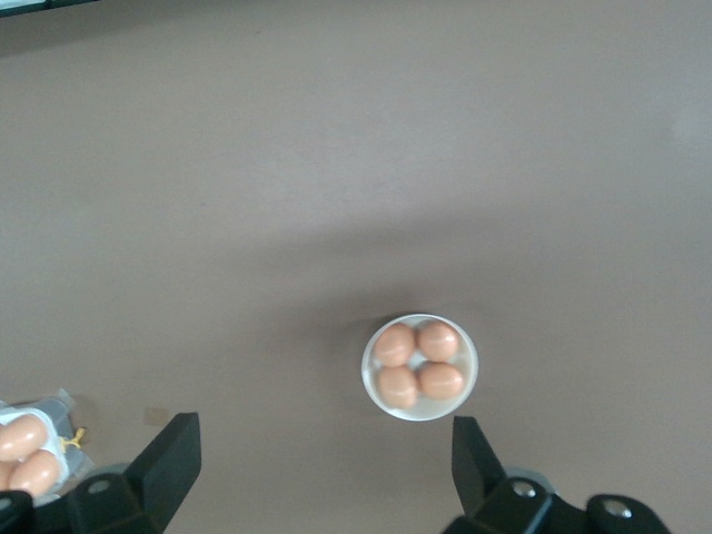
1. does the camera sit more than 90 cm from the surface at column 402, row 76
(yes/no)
no
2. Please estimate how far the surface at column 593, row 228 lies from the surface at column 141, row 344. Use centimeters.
approx 53.3 cm
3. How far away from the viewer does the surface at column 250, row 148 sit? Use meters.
Roughly 0.466 m from the viewpoint.
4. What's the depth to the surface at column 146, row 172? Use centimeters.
47.1 cm or so.
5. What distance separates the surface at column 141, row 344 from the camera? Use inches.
Looks like 19.8 in.
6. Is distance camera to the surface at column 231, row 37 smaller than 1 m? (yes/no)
yes
